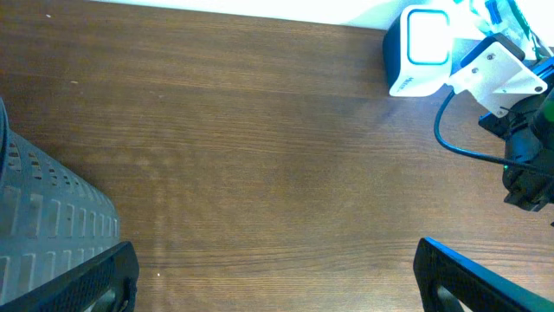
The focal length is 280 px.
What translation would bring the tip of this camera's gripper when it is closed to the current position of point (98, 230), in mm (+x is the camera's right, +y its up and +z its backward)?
(-179, -41, -185)

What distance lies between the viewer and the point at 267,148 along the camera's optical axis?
0.434 meters

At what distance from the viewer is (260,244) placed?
39.4 cm

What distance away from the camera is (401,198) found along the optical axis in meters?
0.440

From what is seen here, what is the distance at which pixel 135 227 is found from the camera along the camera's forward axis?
1.239 ft

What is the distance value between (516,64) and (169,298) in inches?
18.84

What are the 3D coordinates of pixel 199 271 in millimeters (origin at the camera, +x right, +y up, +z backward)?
(-104, -153, -374)

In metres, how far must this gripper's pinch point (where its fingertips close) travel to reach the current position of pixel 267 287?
0.318

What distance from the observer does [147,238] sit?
0.376m

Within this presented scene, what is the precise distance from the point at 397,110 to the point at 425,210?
0.172 metres

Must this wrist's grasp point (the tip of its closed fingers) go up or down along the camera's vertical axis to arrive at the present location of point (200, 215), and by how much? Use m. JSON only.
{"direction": "down", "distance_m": 0.048}

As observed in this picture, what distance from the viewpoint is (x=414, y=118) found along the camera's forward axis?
48.4 centimetres

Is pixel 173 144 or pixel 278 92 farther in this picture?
pixel 278 92

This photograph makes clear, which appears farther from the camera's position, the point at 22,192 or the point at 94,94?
the point at 94,94

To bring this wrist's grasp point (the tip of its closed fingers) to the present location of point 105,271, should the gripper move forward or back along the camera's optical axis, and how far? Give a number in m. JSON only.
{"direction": "back", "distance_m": 0.018}

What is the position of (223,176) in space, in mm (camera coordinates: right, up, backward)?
(-79, -29, -413)

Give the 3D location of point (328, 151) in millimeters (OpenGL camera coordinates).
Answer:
(81, 9, -446)

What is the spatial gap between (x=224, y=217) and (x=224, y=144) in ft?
0.355

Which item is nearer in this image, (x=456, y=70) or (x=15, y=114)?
(x=456, y=70)

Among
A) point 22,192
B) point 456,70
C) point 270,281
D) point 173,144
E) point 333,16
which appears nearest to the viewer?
point 22,192

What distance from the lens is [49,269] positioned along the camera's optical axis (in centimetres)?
19.0

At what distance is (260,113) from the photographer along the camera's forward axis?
449 millimetres

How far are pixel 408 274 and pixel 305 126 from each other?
0.880ft

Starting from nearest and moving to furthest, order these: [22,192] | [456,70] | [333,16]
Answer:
[22,192] → [456,70] → [333,16]

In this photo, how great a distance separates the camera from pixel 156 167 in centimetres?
40.4

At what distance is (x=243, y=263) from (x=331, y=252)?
126mm

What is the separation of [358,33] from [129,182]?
463mm
